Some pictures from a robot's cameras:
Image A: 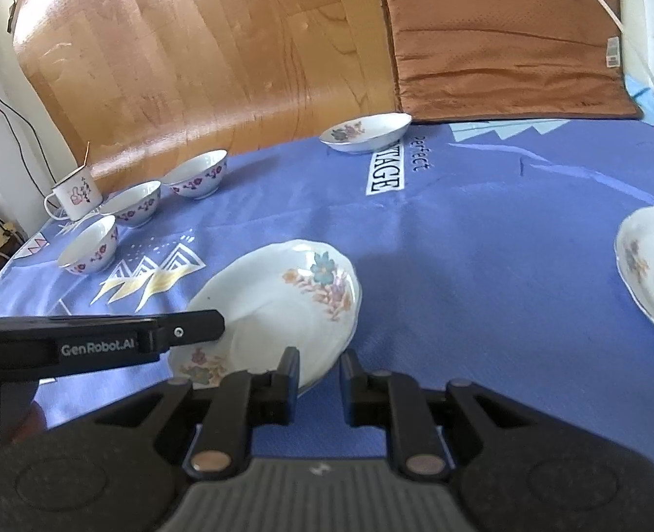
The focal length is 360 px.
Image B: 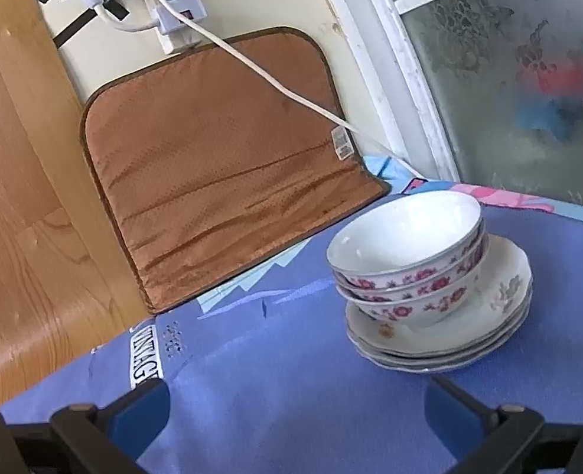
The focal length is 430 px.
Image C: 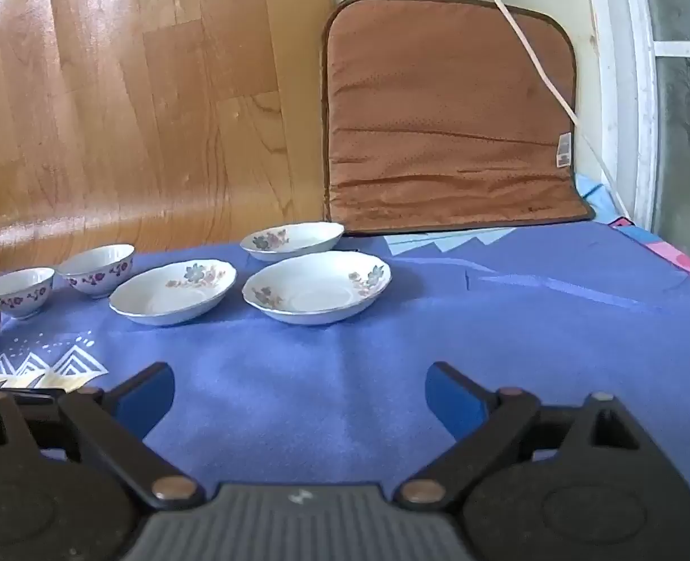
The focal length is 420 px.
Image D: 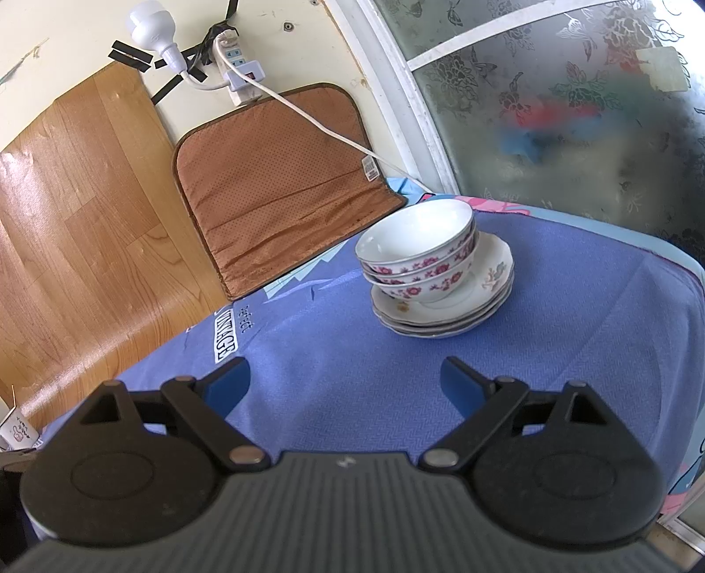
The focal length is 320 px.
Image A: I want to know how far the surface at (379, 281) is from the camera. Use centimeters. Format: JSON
{"result_cm": 22.7}

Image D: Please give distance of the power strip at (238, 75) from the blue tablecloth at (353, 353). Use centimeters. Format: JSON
{"result_cm": 49.6}

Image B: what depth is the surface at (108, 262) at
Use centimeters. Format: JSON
{"result_cm": 59.9}

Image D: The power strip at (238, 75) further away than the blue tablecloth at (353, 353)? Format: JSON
{"result": true}

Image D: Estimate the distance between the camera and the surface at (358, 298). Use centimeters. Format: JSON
{"result_cm": 33.7}

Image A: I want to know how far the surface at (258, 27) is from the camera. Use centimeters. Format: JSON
{"result_cm": 47.1}

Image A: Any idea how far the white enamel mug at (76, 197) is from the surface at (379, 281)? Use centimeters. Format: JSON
{"result_cm": 63.9}

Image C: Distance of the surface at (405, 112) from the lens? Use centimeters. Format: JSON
{"result_cm": 52.3}

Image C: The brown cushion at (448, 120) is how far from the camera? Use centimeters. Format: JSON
{"result_cm": 52.9}

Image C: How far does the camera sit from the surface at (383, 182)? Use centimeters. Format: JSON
{"result_cm": 55.9}

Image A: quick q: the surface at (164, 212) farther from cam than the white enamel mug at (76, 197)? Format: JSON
{"result": false}

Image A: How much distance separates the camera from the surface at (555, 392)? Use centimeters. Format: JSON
{"result_cm": 13.7}

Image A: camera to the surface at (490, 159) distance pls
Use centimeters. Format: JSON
{"result_cm": 31.2}

